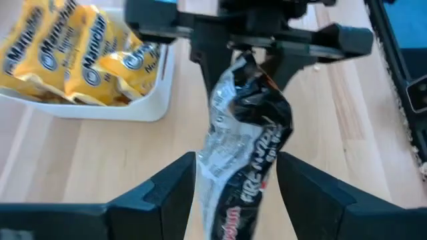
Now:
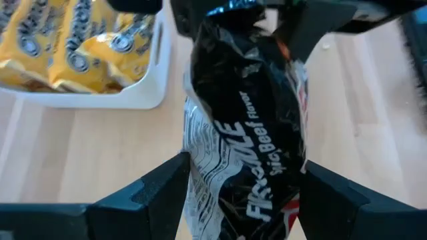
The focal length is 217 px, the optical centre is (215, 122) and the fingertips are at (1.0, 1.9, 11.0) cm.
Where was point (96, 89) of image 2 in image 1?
[105, 101]
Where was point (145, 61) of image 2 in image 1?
[152, 78]
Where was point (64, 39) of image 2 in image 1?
[80, 55]
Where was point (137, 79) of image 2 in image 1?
[144, 94]
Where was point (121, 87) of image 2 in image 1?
[128, 100]
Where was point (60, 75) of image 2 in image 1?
[75, 88]
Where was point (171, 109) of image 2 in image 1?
[173, 122]
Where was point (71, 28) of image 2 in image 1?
[87, 46]
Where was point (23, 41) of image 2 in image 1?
[43, 56]
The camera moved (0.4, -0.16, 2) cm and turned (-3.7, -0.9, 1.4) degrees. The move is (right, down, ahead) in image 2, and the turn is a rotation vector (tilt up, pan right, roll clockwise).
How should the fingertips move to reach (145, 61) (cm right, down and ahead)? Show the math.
In image 1: (152, 78)
Lens distortion: small
Corrected for the turn = (152, 78) rotated by (3.7, 0.9, -1.4) degrees = (154, 65)
Parallax in x = 154 - 145 = 9 px, too small to triangulate
Depth by eye ~ 23.0 cm
Right of the camera = (x - centre x) * depth / focal length = (145 - 215) * 23.0 / 217 = -7.4 cm
Down from the camera = (y - centre y) * depth / focal length = (61 - 122) * 23.0 / 217 = -6.5 cm
From the fingertips = (right, down, depth) - fingertips = (-7.4, -6.5, 23.0) - (1.0, 1.9, 11.0) = (-8.4, -8.4, 12.0) cm
Would closing now pinch that exact spot? no
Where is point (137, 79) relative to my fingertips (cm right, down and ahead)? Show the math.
In image 1: (144, 94)
Lens distortion: small
Corrected for the turn = (144, 94) rotated by (3.7, 0.9, -1.4) degrees = (146, 82)
Parallax in x = 146 - 137 = 9 px, too small to triangulate
Depth by eye ~ 23.3 cm
Right of the camera = (x - centre x) * depth / focal length = (137 - 215) * 23.3 / 217 = -8.4 cm
Down from the camera = (y - centre y) * depth / focal length = (79 - 122) * 23.3 / 217 = -4.6 cm
From the fingertips = (right, down, depth) - fingertips = (-8.4, -4.6, 23.3) - (1.0, 1.9, 11.0) = (-9.4, -6.5, 12.3) cm
Would closing now pinch that exact spot? no
